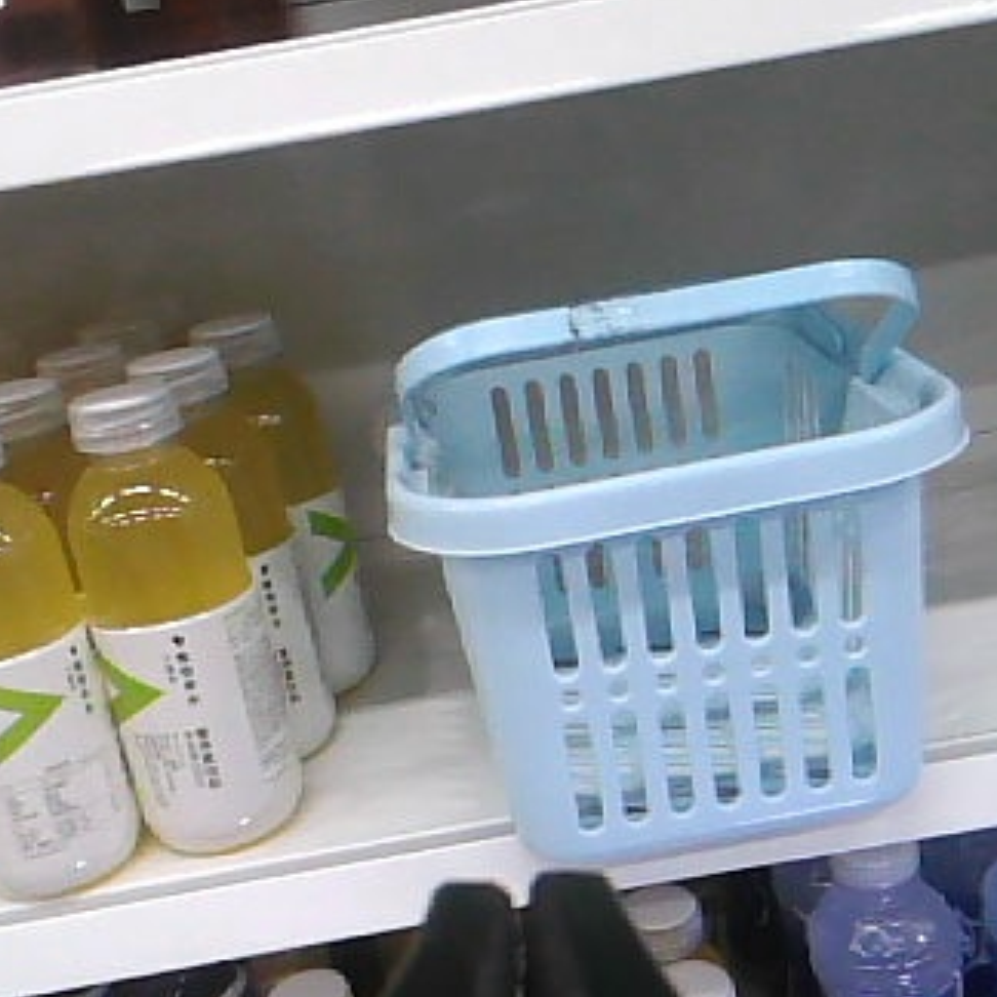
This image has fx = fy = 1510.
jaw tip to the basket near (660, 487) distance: 36.4 centimetres
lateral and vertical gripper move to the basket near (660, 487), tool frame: right by 5.0 centimetres, then down by 6.9 centimetres
